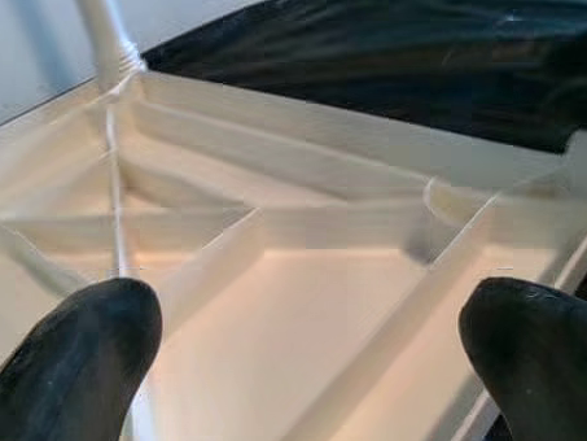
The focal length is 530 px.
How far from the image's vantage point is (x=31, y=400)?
0.196 ft

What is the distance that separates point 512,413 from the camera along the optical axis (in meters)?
0.089

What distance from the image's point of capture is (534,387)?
8.3 centimetres

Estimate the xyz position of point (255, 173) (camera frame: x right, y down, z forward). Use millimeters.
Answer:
(-24, -30, 341)

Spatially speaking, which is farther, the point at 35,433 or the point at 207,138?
the point at 207,138

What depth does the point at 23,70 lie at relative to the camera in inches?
23.68

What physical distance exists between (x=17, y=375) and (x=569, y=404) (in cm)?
7.4

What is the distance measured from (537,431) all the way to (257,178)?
0.268 meters

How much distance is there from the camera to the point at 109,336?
79mm

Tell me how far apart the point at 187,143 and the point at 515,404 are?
0.336 m

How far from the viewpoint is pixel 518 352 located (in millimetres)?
86

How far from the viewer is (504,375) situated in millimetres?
91

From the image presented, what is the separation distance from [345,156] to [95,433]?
9.97 inches

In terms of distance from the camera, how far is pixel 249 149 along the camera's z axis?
34.8cm

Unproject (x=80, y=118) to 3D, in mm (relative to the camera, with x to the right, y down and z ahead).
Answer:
(-178, -85, 436)

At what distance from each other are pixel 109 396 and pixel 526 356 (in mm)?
65

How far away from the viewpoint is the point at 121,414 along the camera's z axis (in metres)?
0.085

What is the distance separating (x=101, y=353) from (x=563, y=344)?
2.59 inches

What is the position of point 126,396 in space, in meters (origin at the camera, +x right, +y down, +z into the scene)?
(-0.029, 0.030, 0.087)
